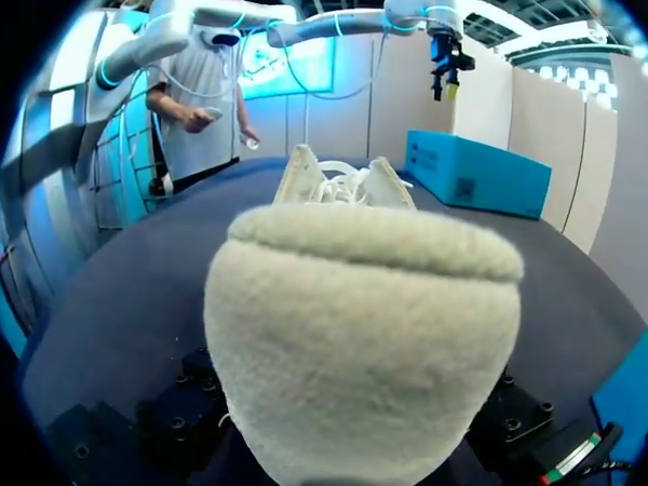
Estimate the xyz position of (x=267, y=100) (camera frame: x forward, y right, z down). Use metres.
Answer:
(1.646, -0.512, -1.220)

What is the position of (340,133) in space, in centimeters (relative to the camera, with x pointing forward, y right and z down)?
(181.8, 12.8, -95.5)

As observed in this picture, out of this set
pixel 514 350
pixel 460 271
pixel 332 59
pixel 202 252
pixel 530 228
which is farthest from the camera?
pixel 332 59

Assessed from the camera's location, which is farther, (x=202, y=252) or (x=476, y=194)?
(x=476, y=194)

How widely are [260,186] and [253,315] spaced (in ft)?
1.637

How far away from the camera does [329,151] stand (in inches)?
75.26

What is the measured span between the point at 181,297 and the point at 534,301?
35.4 centimetres

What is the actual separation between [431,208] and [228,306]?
40.2cm

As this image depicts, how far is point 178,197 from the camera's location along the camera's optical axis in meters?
0.482

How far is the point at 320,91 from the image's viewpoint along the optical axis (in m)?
1.450

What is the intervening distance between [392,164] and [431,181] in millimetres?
363

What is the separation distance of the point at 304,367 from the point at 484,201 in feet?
1.601

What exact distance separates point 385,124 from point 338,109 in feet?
1.360

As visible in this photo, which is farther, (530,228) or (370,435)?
(530,228)

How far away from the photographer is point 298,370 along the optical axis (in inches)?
1.64

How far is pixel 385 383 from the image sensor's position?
0.038 m

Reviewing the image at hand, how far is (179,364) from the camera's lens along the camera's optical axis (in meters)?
0.119

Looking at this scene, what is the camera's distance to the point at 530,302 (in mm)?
156

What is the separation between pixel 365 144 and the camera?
183.6cm

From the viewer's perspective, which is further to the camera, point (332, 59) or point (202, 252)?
point (332, 59)

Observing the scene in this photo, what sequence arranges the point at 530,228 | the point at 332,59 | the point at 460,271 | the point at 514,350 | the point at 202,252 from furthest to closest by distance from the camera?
the point at 332,59
the point at 530,228
the point at 202,252
the point at 514,350
the point at 460,271

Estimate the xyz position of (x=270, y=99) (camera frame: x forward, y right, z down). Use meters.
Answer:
(1.644, -0.484, -1.227)

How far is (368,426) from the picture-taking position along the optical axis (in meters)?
0.040
